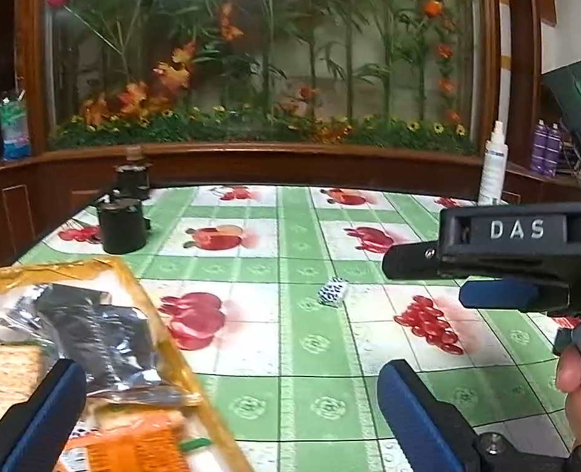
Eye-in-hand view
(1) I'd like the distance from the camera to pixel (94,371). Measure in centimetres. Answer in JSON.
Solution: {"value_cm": 17.6}
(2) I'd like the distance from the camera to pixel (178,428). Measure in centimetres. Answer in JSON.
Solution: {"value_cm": 18.1}
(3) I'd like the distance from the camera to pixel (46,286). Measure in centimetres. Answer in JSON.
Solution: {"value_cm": 28.4}
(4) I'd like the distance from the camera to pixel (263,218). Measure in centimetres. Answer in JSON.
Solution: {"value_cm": 56.6}
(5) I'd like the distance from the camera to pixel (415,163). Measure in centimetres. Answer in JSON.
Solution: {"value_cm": 139.1}
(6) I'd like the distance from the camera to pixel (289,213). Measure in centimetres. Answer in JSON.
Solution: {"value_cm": 59.2}
